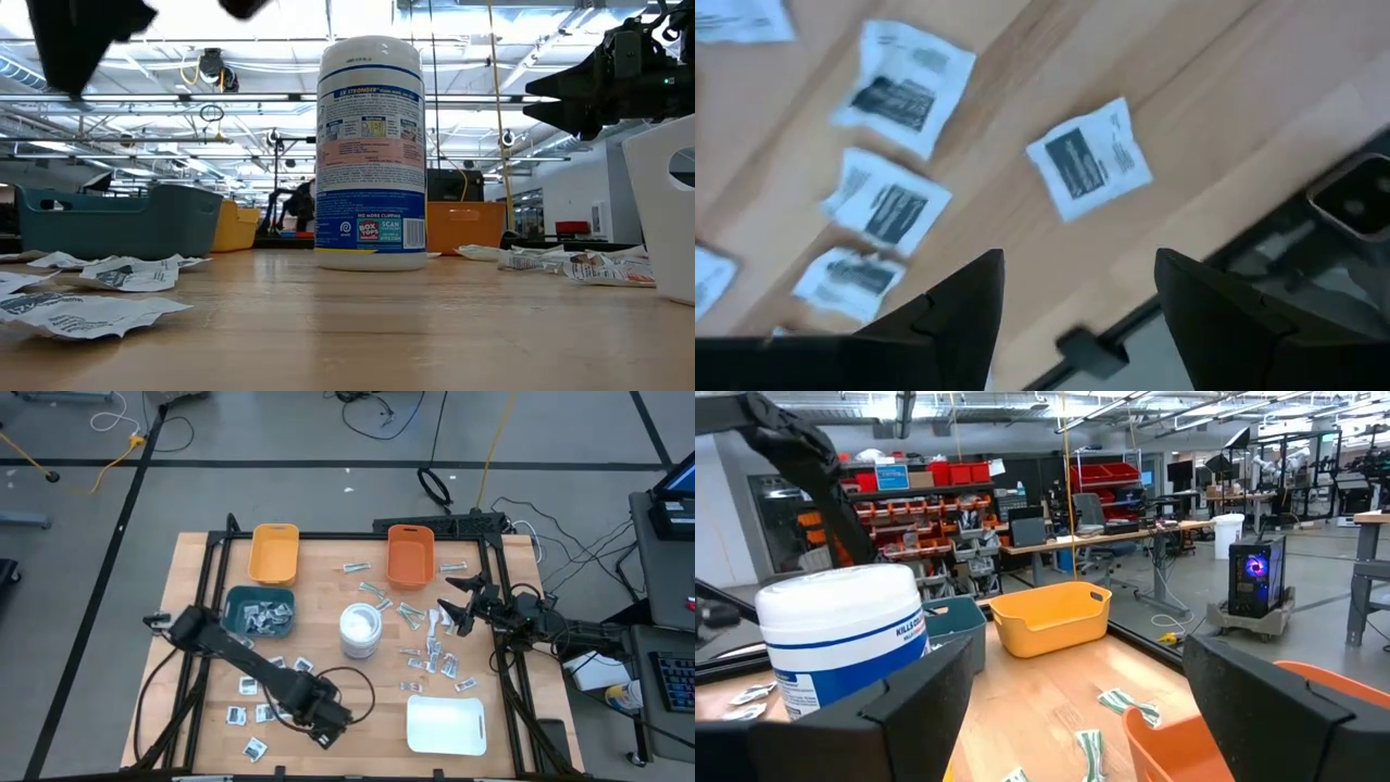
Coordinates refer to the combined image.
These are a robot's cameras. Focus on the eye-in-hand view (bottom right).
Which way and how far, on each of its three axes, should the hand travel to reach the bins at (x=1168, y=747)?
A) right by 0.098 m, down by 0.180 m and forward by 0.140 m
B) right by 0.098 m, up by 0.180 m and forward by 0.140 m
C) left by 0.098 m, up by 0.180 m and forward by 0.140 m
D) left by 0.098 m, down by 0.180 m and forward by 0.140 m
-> A)
